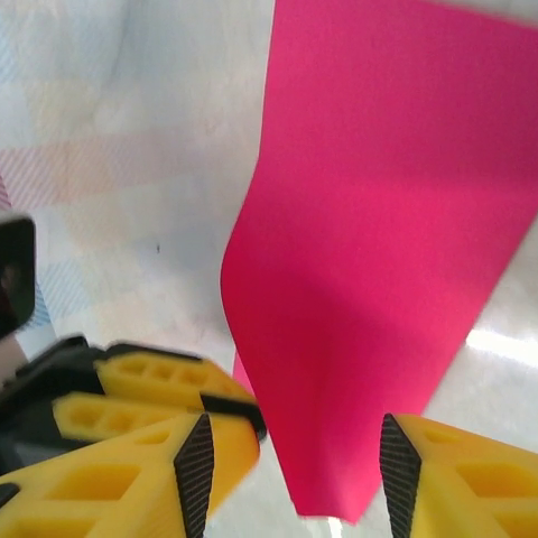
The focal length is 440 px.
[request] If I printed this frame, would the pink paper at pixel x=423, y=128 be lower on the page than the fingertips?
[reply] No.
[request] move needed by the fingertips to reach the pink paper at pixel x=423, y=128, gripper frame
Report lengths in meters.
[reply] Right by 0.032 m; up by 0.055 m; forward by 0.049 m.
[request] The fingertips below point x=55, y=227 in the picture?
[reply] Yes.
